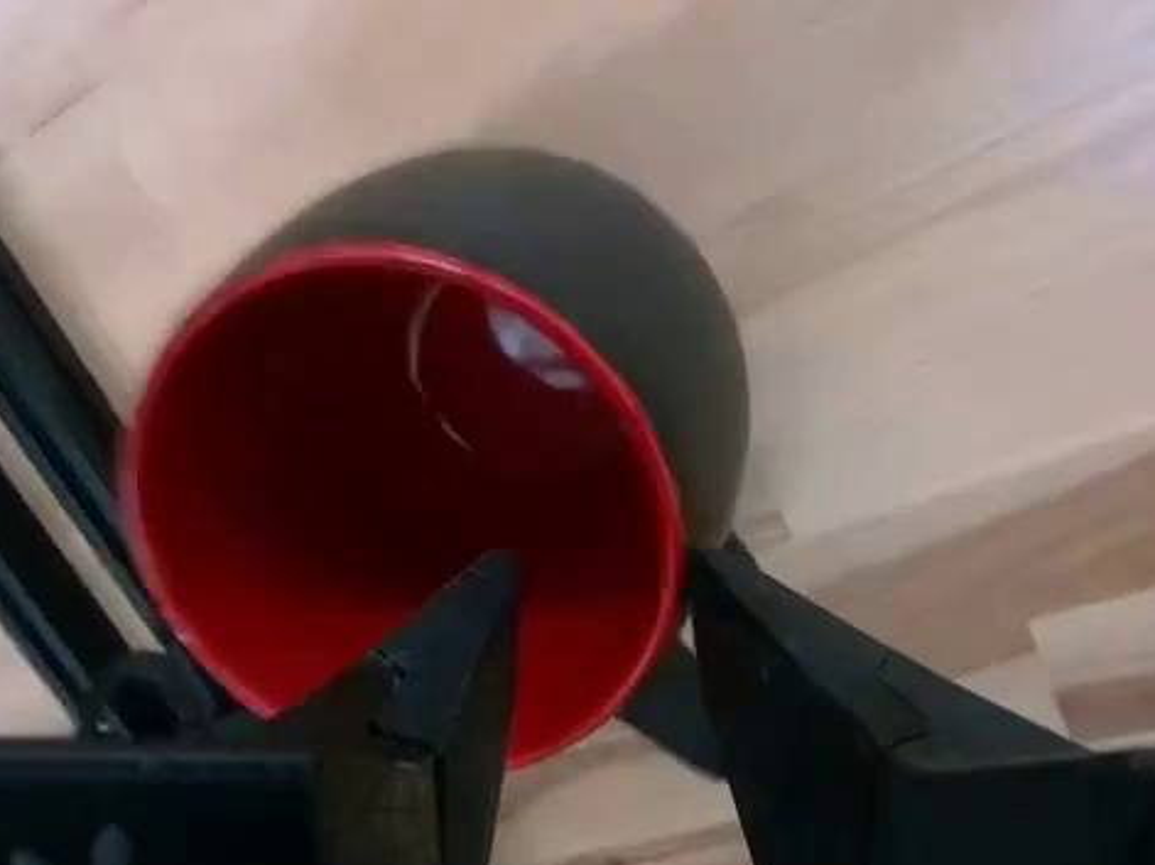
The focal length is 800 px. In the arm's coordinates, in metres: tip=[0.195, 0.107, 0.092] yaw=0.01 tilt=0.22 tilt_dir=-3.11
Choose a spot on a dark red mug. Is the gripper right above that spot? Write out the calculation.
Dark red mug: pixel (449, 383)
Where the gripper would land: (674, 383)
Error right in the picture ≈ -0.054 m
Error up in the picture ≈ 0.003 m
Picture right, in the arm's axes = (cos(yaw), sin(yaw)) = (cos(0.01), sin(0.01)) = (1.000, 0.010)
Picture up, in the arm's axes = (-sin(yaw), cos(yaw)) = (-0.010, 1.000)
Move = error right × picture right + error up × picture up = -0.054 × (1.000, 0.010) + 0.003 × (-0.010, 1.000) = (-0.054, 0.002) m
Target = tip + move = (0.195, 0.107) + (-0.054, 0.002) = (0.141, 0.109) m
Distance to move = √((-0.054)² + 0.002²) = 0.054 m
Lined up (within 0.02 m)? 0.054 ≥ 0.02, so no
